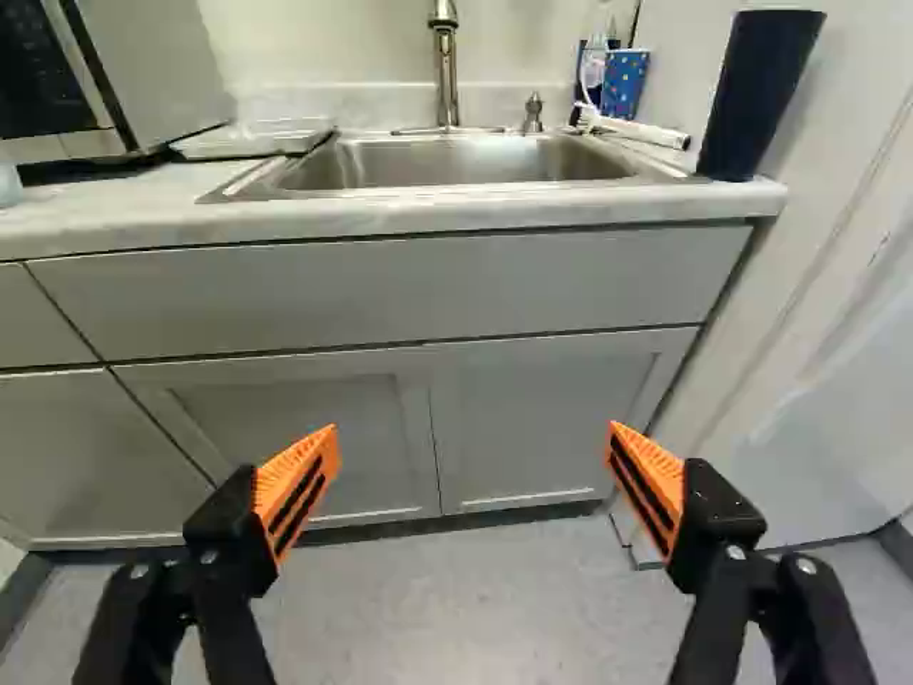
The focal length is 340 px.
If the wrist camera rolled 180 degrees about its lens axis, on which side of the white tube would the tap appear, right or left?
right
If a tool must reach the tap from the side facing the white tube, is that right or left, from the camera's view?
right
